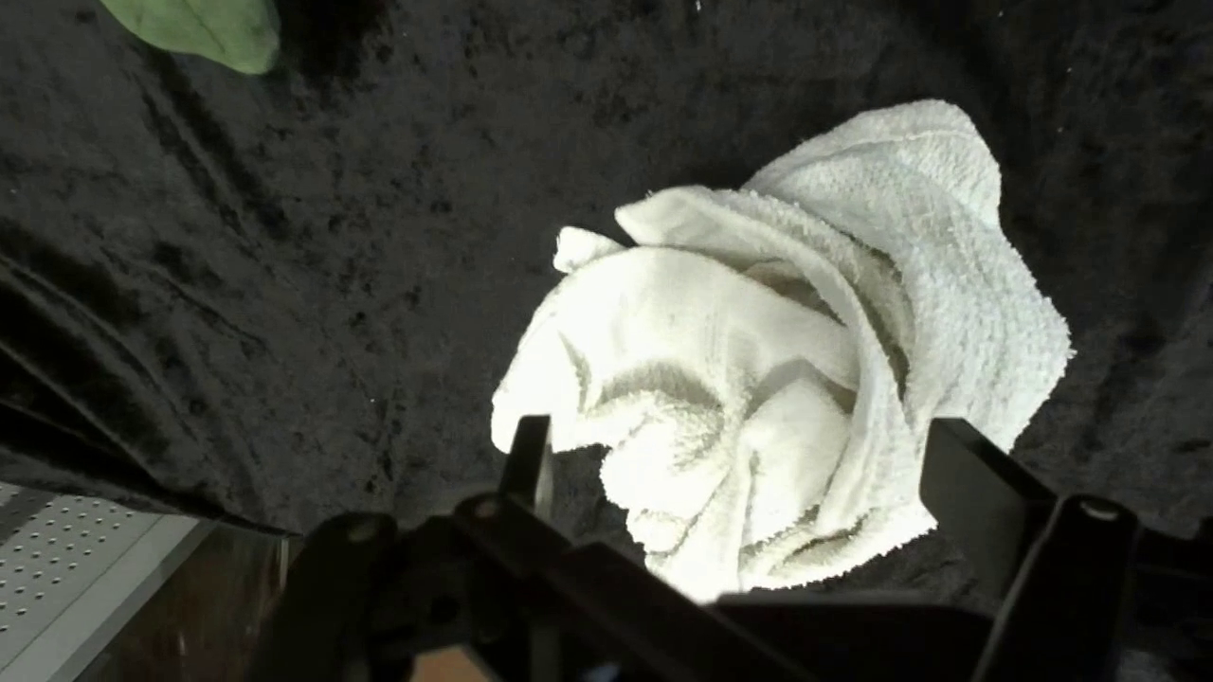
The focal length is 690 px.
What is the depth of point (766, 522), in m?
0.213
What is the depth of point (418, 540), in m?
0.114
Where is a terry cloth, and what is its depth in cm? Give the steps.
Pixel: (740, 332)
Opposite edges: (583, 447), (1031, 275)
Apparent span = sqrt((1031 - 583)**2 + (447 - 275)**2) = 480 px
Real span ~ 14.6 cm
Distance from the camera = focal length * real span / apparent span = 690 * 14.6 / 480 = 21.0 cm
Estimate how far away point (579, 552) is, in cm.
9.6
